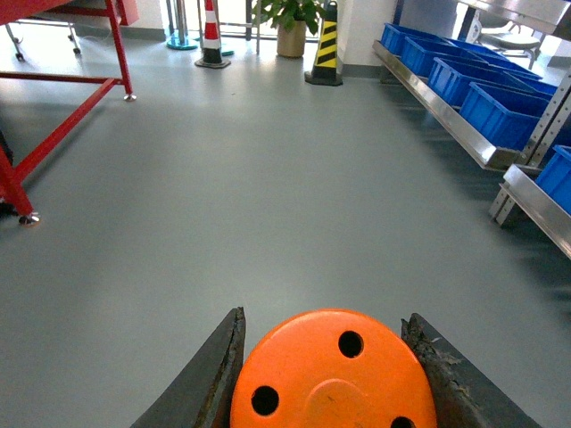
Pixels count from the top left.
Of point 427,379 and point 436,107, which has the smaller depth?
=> point 427,379
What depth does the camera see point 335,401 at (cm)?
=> 7.3
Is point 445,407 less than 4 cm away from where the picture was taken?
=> No.
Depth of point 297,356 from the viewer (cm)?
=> 7.8
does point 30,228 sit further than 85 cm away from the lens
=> Yes.
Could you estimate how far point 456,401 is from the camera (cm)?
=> 6.8
